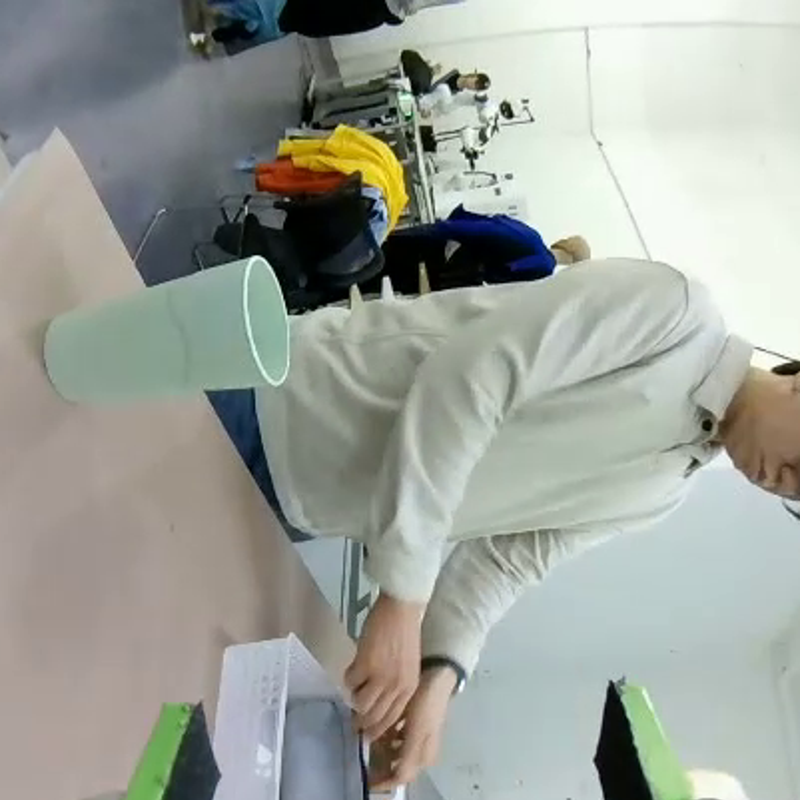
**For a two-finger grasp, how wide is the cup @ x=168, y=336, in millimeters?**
74 millimeters

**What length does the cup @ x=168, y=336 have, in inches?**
6.8 inches

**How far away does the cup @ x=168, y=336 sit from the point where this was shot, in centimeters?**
44.1 centimeters

